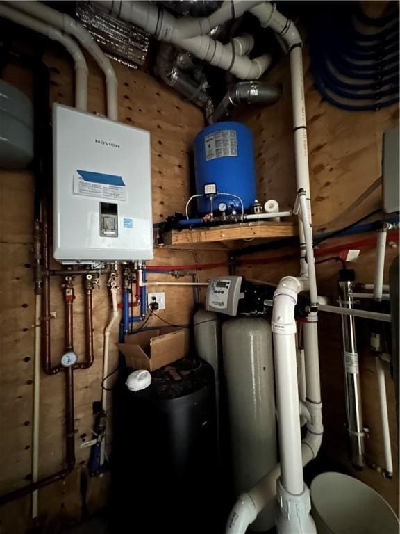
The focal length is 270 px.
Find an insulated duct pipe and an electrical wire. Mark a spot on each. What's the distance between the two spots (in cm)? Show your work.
Insulated duct pipe: at (246, 97), depth ≈ 154.0 cm
Electrical wire: at (345, 227), depth ≈ 126.4 cm
Difference across the image ≈ 88.3 cm
Depth difference = 154.0 - 126.4 = 27.6 cm
Total distance = sqrt(difference across the image^2 + depth difference^2) = sqrt(88.3^2 + 27.6^2) = 92.5 cm
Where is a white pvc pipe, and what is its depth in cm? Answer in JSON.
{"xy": [298, 104], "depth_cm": 135.8}
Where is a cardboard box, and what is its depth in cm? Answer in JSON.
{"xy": [155, 349], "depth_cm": 128.0}
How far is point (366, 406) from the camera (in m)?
1.20
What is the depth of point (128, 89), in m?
1.63
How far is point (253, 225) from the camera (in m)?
1.30
